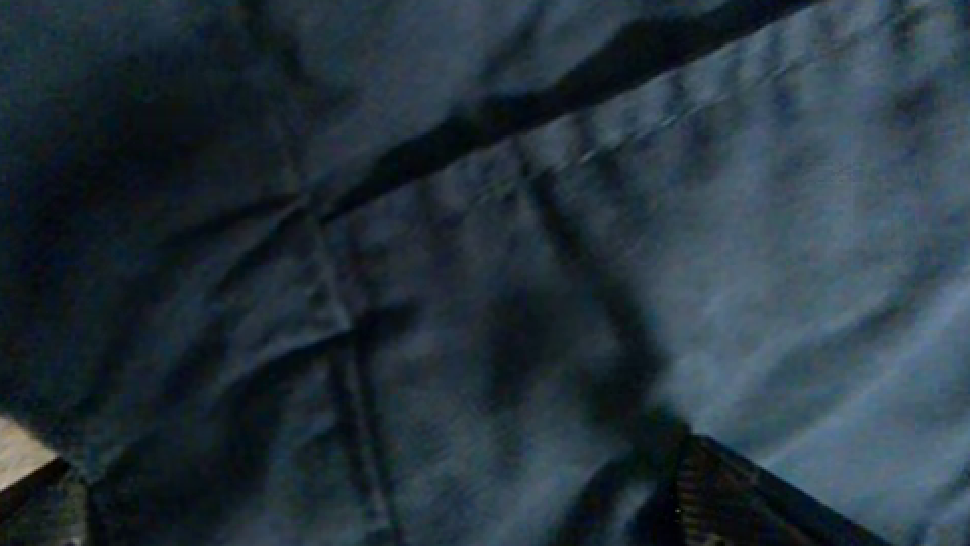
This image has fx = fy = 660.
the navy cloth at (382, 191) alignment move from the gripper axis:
left by 0.2 cm; up by 3.9 cm
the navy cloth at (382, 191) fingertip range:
4.1 cm
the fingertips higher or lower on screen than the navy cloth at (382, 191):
lower
